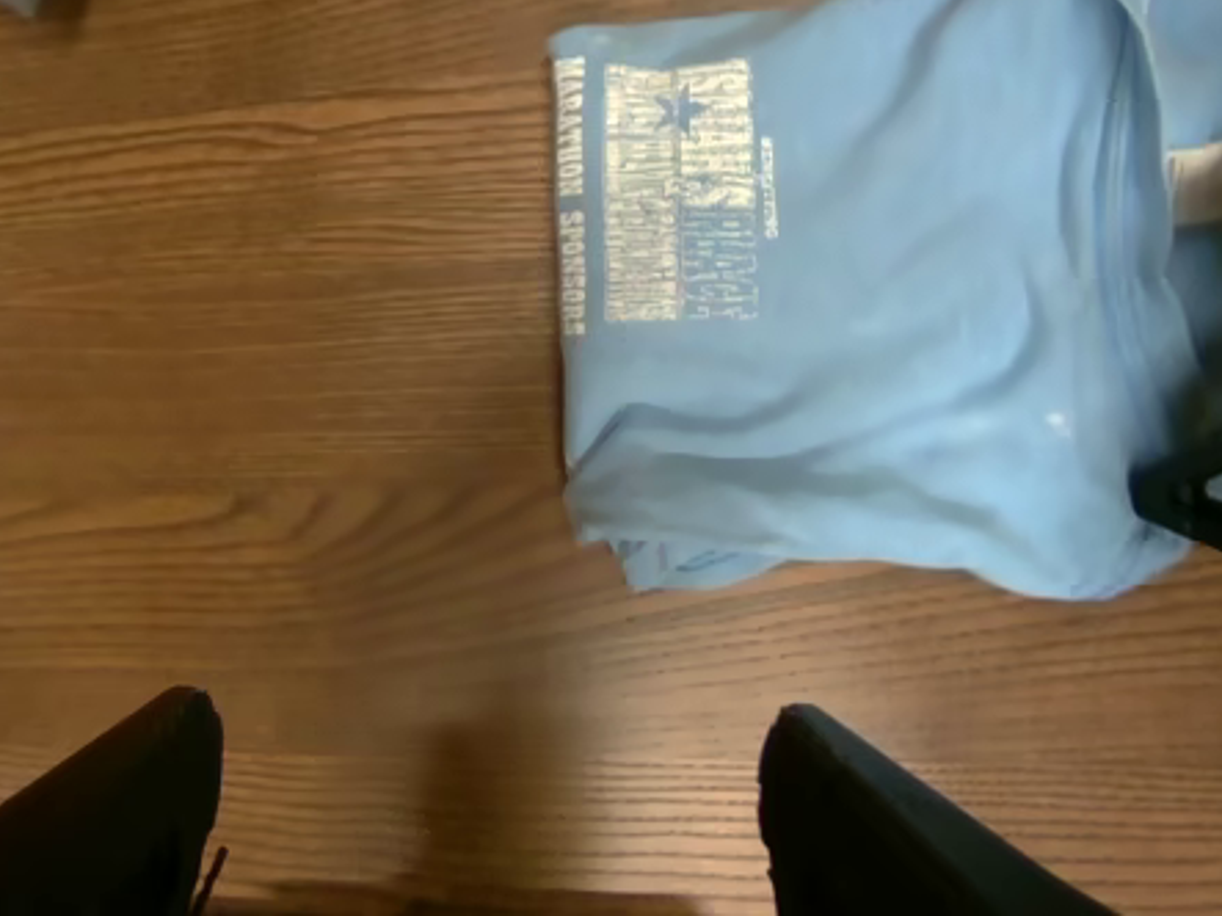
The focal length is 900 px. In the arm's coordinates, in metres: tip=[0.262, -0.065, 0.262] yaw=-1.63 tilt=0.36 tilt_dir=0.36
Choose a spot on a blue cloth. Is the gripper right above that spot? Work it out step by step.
Blue cloth: at (895, 307)
Spot straight below the gripper: (595, 431)
Gap right in the picture ≈ 0.102 m
Gap up in the picture ≈ 0.048 m
Picture right, in the arm's axes = (cos(yaw), sin(yaw)) = (cos(-1.63), sin(-1.63)) = (-0.059, -0.998)
Picture up, in the arm's axes = (-sin(yaw), cos(yaw)) = (0.998, -0.059)
Move = gap right * picture right + gap up * picture up = 0.102 * (-0.059, -0.998) + 0.048 * (0.998, -0.059) = (0.042, -0.105) m
New position = tip + move = (0.262, -0.065) + (0.042, -0.105) = (0.304, -0.170) m
Length of the move = sqrt(0.042^2 + (-0.105)^2) = 0.113 m
Lined up (within 0.02 m)? 0.113 >= 0.02, so no
